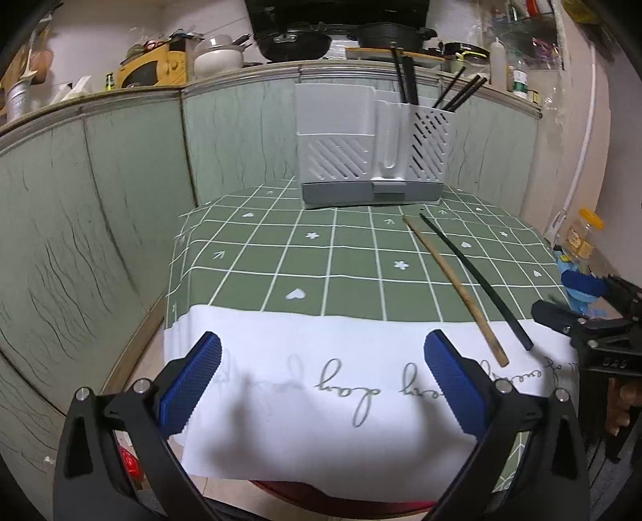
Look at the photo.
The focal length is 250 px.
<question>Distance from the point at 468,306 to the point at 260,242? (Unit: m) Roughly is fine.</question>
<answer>Close to 0.23 meters.</answer>
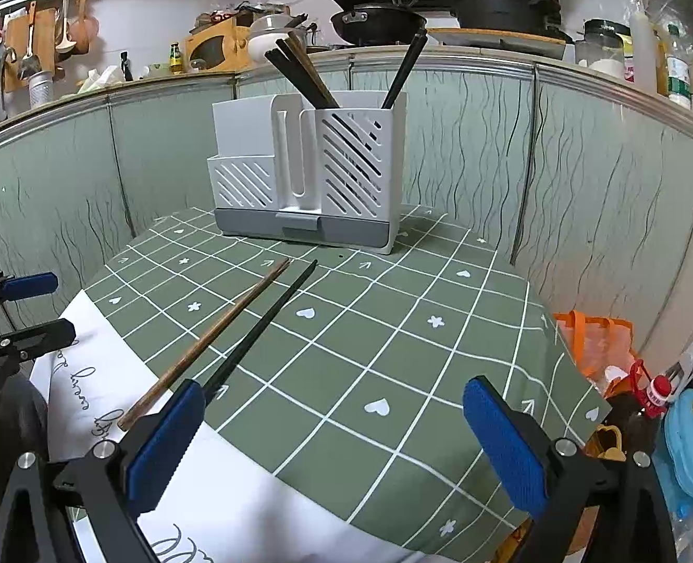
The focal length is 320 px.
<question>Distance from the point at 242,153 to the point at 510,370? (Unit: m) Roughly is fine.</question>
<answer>Close to 0.38 meters.</answer>
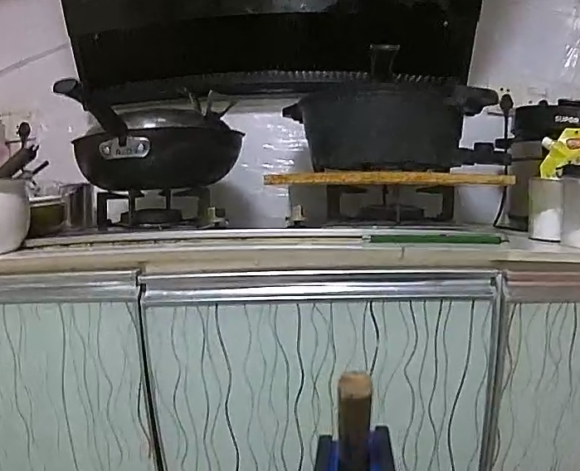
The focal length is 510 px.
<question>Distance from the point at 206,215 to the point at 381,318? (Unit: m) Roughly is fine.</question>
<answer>Close to 0.42 meters.</answer>
